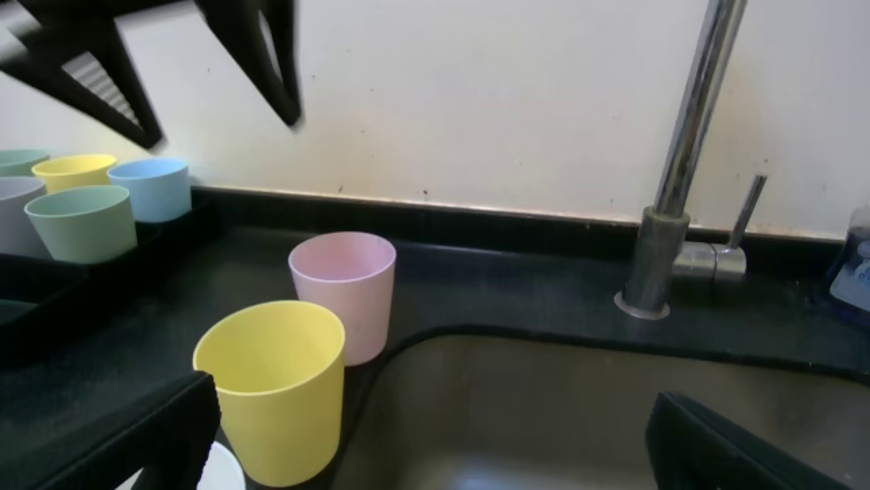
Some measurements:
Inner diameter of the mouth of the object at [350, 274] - 6 cm
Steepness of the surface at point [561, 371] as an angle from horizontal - 17 deg
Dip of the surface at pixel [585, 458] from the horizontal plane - 8 deg
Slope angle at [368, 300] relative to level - 83 deg
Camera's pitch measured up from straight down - 62 deg
